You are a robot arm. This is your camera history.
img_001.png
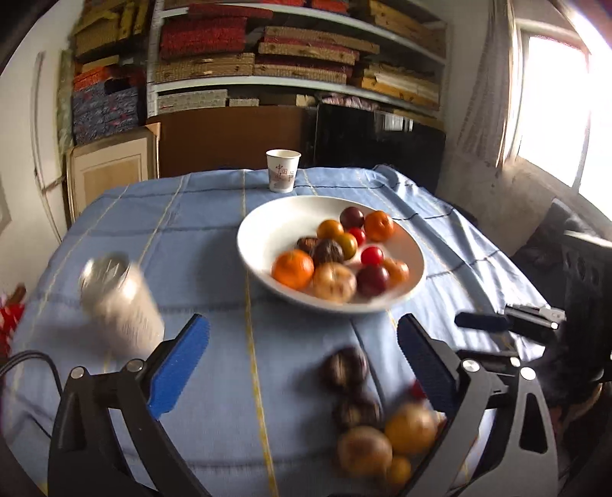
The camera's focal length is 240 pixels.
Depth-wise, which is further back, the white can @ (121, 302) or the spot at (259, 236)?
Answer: spot at (259, 236)
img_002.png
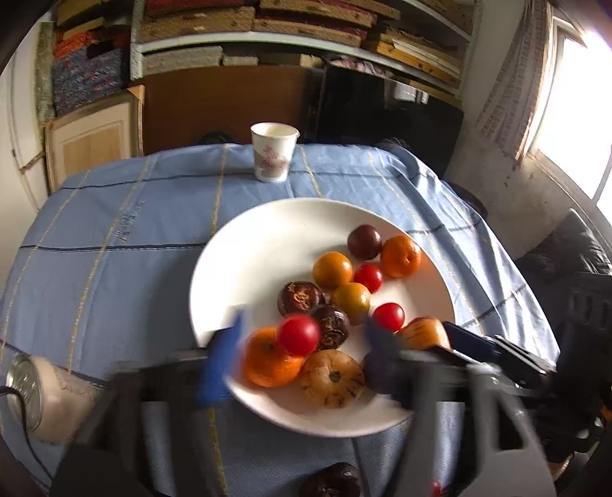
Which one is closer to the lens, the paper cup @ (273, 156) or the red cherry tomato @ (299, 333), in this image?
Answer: red cherry tomato
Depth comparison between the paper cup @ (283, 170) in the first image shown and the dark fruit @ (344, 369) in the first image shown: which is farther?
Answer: paper cup
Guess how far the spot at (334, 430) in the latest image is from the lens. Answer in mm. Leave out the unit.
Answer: 120
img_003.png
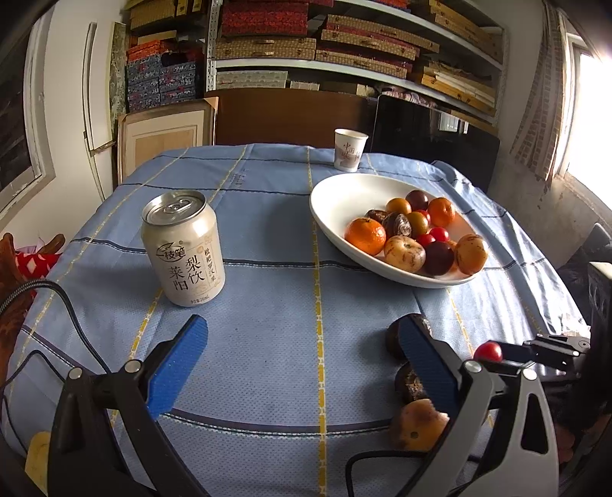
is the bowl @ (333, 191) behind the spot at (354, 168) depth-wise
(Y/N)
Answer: N.
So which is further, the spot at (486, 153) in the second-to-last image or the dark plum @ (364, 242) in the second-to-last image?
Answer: spot at (486, 153) in the second-to-last image
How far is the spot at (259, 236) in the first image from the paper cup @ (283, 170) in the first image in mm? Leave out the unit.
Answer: 205
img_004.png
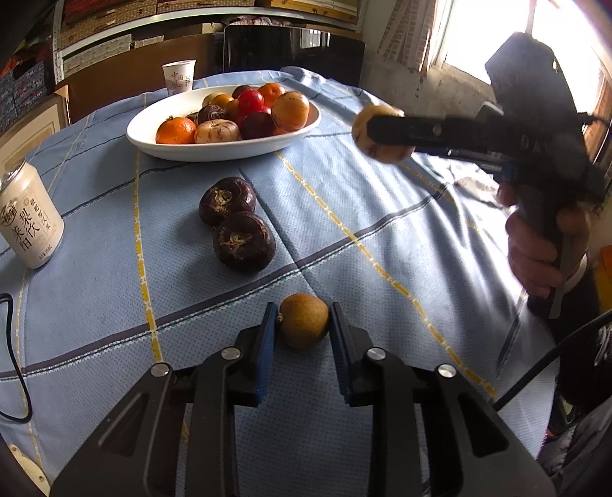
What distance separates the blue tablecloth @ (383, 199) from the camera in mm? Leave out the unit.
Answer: 227
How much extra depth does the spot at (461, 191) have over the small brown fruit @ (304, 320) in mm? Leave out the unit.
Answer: 169
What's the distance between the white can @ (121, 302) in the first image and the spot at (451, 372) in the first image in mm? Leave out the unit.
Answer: 204
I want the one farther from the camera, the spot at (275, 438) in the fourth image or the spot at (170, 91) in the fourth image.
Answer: spot at (170, 91) in the fourth image
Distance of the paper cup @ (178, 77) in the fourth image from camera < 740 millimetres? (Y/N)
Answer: Y.
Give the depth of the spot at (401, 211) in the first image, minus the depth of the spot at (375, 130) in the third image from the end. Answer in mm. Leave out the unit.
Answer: -588
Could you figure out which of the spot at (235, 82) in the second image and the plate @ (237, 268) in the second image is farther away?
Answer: spot at (235, 82) in the second image
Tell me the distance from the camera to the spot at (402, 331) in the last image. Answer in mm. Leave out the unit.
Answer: 137
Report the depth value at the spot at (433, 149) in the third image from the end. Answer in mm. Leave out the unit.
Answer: 1207
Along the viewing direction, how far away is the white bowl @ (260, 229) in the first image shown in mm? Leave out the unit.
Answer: 333
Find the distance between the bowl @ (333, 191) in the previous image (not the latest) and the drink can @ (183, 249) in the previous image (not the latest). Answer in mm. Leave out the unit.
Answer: 248
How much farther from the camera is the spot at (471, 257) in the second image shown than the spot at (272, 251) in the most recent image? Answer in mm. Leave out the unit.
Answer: 171
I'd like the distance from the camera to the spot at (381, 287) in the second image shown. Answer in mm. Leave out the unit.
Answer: 248
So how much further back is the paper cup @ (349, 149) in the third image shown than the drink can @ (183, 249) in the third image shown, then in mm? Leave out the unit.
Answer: 300
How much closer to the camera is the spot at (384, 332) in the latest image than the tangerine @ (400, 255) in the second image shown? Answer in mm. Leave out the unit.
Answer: 97
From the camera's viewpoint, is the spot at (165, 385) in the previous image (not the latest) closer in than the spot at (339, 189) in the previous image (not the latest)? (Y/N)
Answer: Y.
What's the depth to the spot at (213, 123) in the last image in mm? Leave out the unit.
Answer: 202
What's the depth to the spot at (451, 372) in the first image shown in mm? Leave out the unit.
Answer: 62
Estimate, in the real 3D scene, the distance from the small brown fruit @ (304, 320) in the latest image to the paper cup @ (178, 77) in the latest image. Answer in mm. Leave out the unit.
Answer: 507
